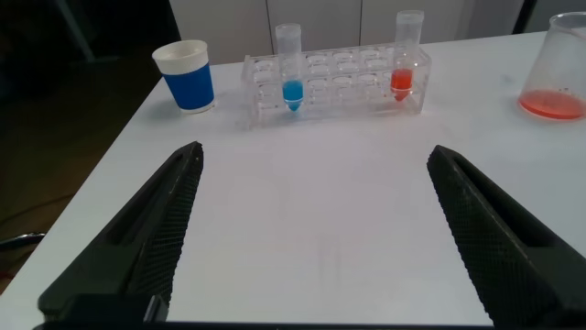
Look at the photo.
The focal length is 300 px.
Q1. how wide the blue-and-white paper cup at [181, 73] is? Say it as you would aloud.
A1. six centimetres

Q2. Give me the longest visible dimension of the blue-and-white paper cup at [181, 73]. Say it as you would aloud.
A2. eleven centimetres

